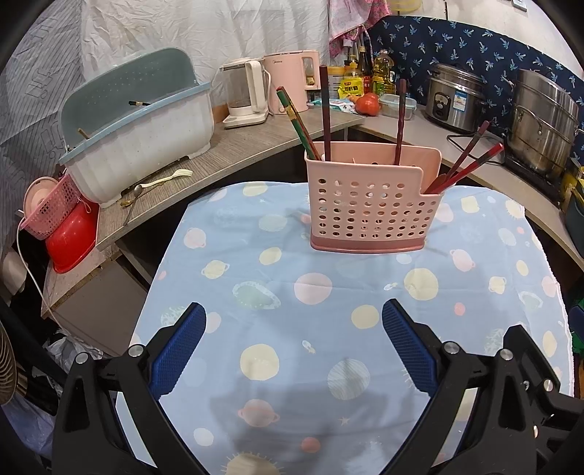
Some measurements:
Operator: Camera distance of the cloth-covered worktop at 329,329? Round it. Write numbers in words.
Robot: twenty-five centimetres
Operator: When you look at this picture and think about how far things are from the camera, which would you say is nearer, the pink utensil holder at 372,205 or the spot at 139,242?
Robot: the pink utensil holder at 372,205
Operator: How much deeper does the spot at 163,137 sit in the image than the spot at 159,318? Round it. Write numbers in words.
Robot: thirteen centimetres
Operator: Compare the depth of the spot at 264,282 and the spot at 319,185. Which is farther?
Robot: the spot at 264,282
Operator: From the camera's point of view, is the spot at 292,342 or the spot at 255,386 farther away?
Robot: the spot at 292,342
Operator: How much is the distance from the cloth-covered worktop at 329,329 to the pink utensil holder at 372,205? Round it. Write numbers in words.
Robot: sixteen centimetres
